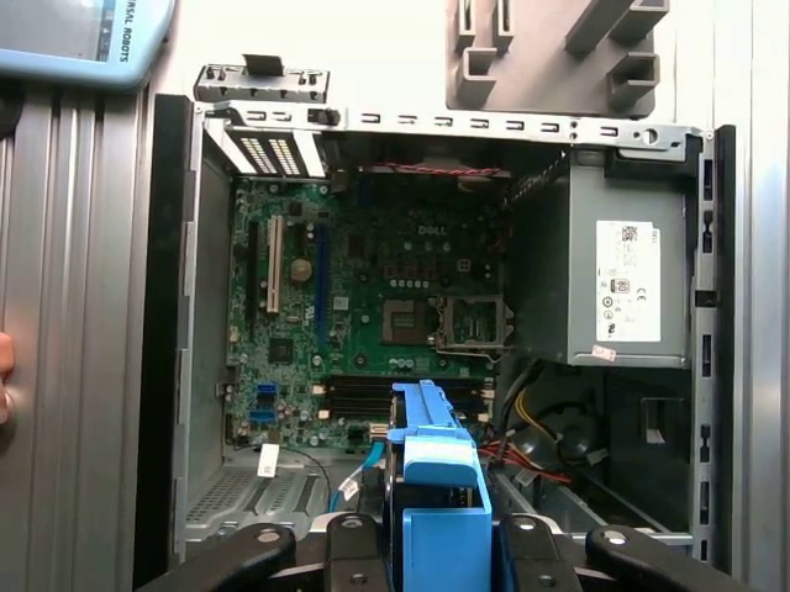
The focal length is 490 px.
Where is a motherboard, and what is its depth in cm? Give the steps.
Pixel: (365, 286)
Opposite edges: (229, 304), (509, 319)
Size in pixels = √((509 − 229)² + (319 − 304)²) = 280 px
Physical size ≈ 24.7 cm
Distance from the camera = focal length × physical size / size in pixels = 490 × 24.7 / 280 = 43.2 cm
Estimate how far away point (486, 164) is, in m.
0.311
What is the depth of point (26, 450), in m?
0.444
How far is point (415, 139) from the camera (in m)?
0.300
